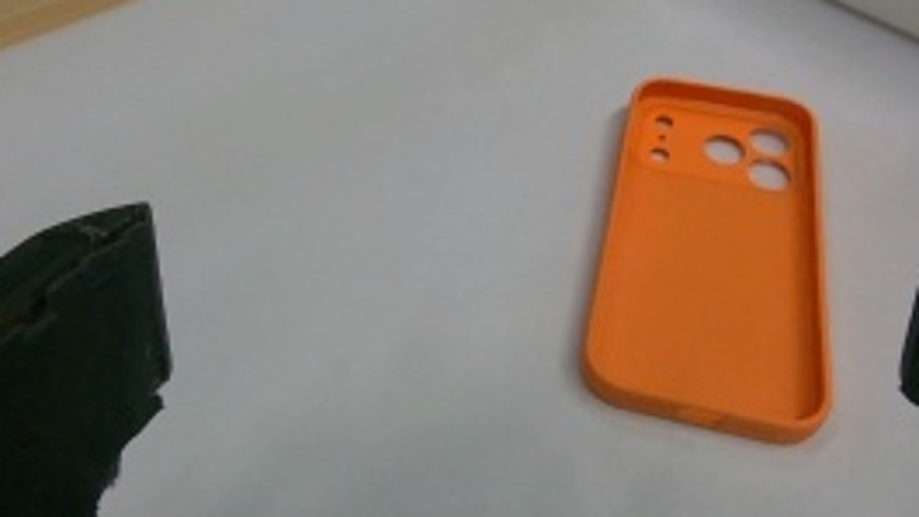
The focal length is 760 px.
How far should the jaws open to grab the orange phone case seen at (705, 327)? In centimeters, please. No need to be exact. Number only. 8
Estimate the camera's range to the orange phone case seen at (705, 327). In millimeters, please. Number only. 251
